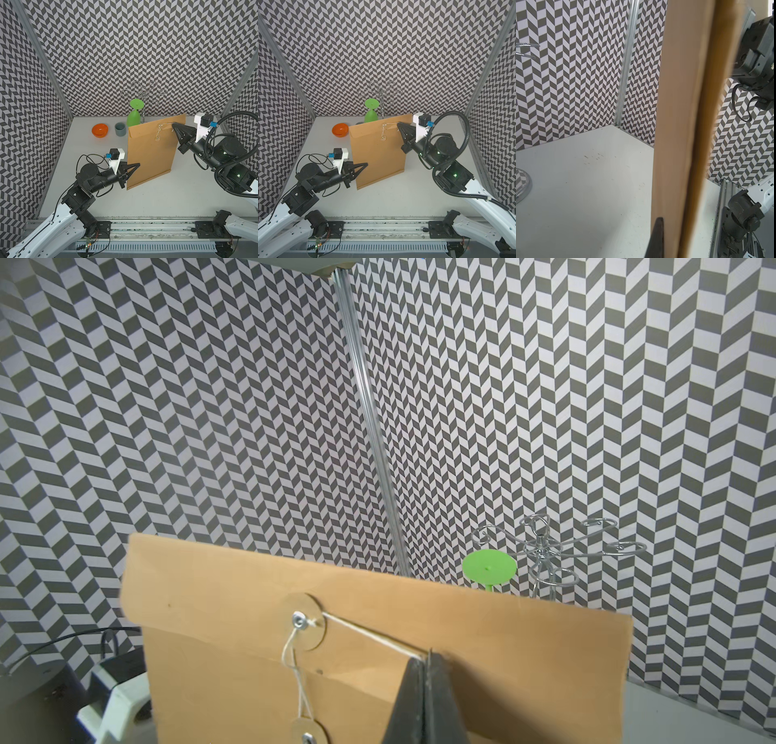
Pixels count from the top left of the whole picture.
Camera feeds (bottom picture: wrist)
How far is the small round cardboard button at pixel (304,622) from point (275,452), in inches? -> 26.6 in
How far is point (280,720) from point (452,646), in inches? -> 3.6 in
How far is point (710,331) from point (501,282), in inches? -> 12.5 in
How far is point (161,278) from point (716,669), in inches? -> 48.6 in
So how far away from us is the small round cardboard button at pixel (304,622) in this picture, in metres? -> 0.113 m
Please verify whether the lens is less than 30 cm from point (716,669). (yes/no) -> no
